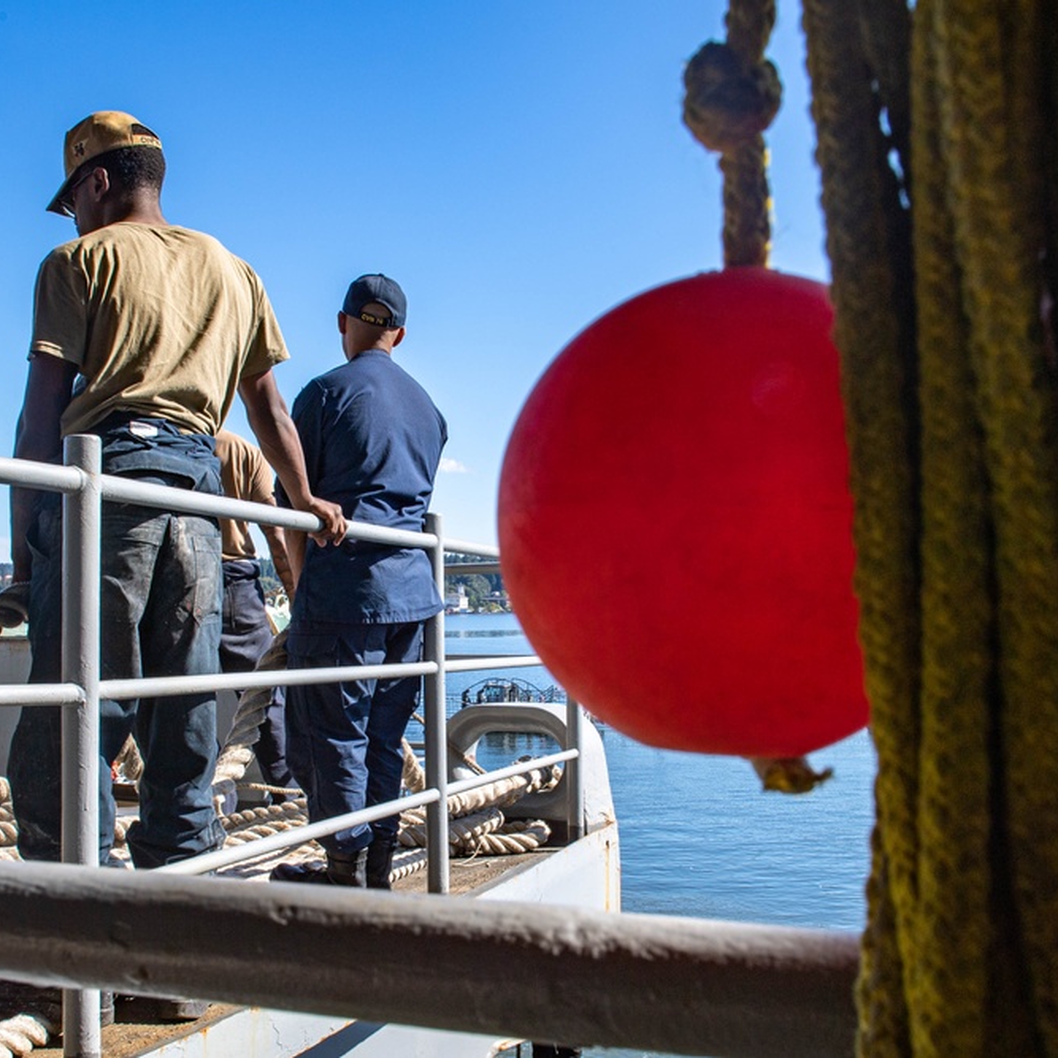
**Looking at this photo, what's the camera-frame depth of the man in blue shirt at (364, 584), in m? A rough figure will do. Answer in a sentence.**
The camera is separated from the man in blue shirt at (364, 584) by 4.2 m.

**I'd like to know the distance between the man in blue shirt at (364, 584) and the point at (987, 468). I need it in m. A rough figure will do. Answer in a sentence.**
Measured point to point, the man in blue shirt at (364, 584) and the point at (987, 468) are 2.7 m apart.

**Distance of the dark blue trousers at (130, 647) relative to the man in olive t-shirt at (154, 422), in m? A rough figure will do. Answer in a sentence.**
The straight-line distance between the man in olive t-shirt at (154, 422) and the dark blue trousers at (130, 647) is 0.5 m.

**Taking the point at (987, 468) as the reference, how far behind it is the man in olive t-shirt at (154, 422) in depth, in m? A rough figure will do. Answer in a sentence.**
Relative to the camera, the man in olive t-shirt at (154, 422) is deeper than the point at (987, 468) by 2.0 m.

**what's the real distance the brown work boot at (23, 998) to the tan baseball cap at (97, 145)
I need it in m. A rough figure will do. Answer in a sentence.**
The straight-line distance between the brown work boot at (23, 998) and the tan baseball cap at (97, 145) is 1.8 m.

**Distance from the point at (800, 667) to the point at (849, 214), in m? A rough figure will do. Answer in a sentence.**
The point at (849, 214) and the point at (800, 667) are 0.4 m apart.

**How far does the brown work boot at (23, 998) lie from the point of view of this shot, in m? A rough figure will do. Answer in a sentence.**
The distance between the lens and the brown work boot at (23, 998) is 3.6 m.

